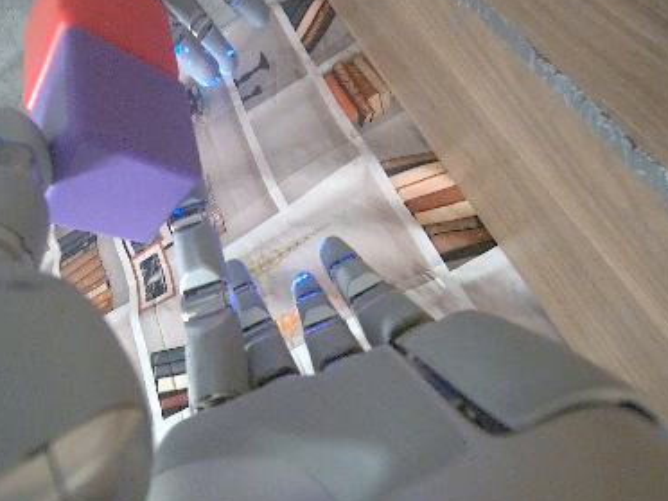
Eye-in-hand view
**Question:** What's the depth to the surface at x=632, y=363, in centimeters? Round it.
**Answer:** 38 centimeters

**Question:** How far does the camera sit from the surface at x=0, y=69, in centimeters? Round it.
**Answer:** 69 centimeters

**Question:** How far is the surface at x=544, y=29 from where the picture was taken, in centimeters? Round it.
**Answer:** 29 centimeters

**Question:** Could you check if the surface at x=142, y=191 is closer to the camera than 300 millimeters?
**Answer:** Yes

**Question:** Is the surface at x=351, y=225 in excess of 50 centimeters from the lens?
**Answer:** Yes

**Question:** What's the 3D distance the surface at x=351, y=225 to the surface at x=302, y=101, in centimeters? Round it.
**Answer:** 25 centimeters

